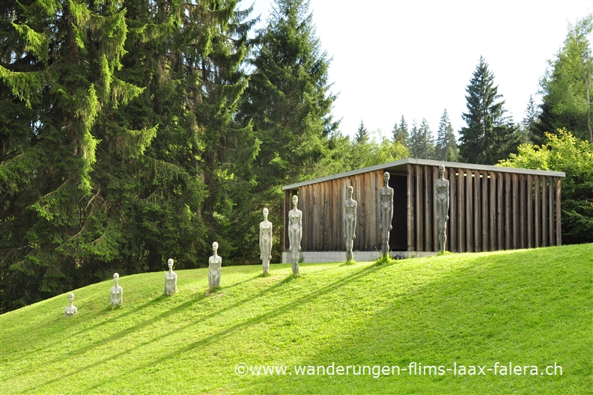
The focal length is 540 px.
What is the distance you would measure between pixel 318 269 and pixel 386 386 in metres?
7.86

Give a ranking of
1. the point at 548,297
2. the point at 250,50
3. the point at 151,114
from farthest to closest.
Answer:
the point at 250,50 → the point at 151,114 → the point at 548,297

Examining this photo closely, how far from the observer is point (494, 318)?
9.06 metres

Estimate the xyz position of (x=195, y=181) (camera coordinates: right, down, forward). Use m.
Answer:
(-5.03, -0.80, 27.19)

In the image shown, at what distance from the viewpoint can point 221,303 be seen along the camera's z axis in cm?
1401

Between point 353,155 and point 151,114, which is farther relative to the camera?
point 353,155

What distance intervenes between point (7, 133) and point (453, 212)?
1831 centimetres

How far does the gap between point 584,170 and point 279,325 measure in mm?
17160

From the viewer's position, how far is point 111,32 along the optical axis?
23.6 m

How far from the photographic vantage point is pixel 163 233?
1046 inches

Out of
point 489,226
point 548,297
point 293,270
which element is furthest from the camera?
point 489,226

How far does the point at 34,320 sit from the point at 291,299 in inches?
330

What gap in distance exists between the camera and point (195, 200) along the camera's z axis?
27.1 metres

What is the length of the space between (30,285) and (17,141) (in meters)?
6.22

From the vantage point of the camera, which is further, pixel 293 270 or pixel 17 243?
pixel 17 243

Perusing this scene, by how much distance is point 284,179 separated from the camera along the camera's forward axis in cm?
3297

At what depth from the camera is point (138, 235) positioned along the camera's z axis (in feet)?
86.4

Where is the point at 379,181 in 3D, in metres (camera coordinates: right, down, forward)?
(2.82, -0.55, 18.59)

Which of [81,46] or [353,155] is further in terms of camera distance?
[353,155]

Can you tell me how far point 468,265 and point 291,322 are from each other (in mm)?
4132

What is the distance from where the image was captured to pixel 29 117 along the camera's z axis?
23.6m

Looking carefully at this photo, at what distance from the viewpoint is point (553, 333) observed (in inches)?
313

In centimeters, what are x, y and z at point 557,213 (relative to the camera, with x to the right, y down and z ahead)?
(934, 58, 1950)
